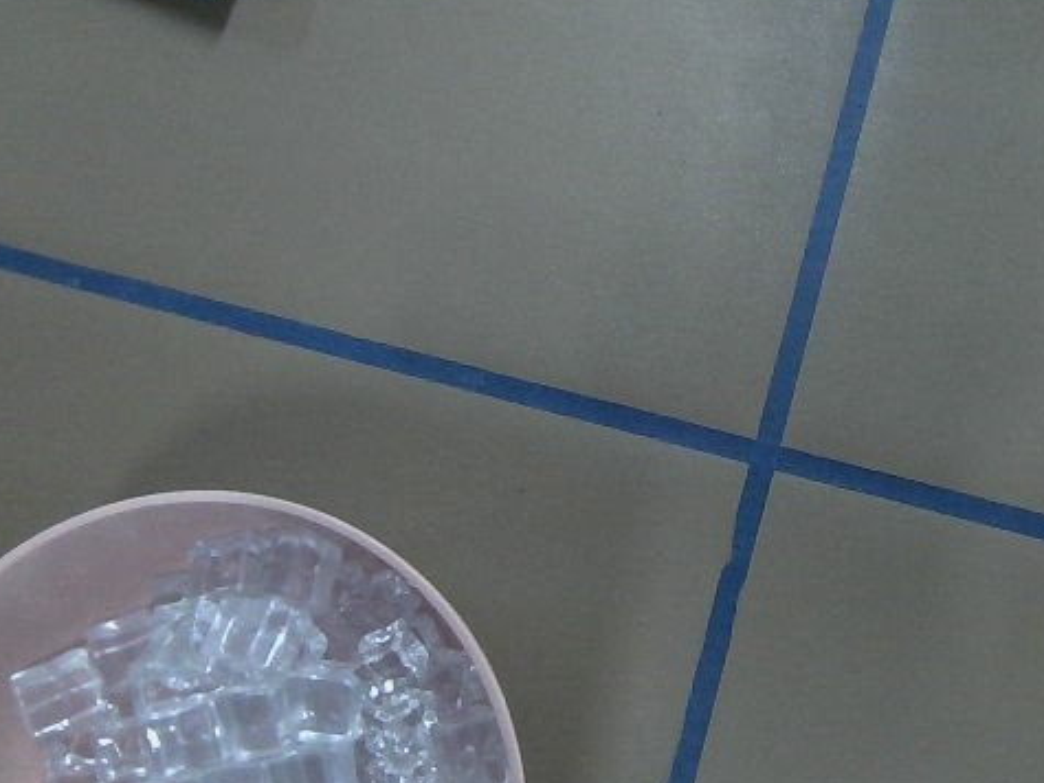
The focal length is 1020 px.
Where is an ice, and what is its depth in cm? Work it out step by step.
Position in the image: (60, 687)
Edge pixels: (46, 662), (69, 717)
Apparent size = sqrt((69 - 46)^2 + (717 - 662)^2) = 60 px
Real size: about 2.0 cm
Distance from the camera = focal length * real size / apparent size = 1020 * 2.0 / 60 = 34.0 cm
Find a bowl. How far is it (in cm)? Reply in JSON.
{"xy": [80, 572], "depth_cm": 33.2}
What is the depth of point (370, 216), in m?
0.418
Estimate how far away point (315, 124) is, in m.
0.424
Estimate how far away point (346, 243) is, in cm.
41.7
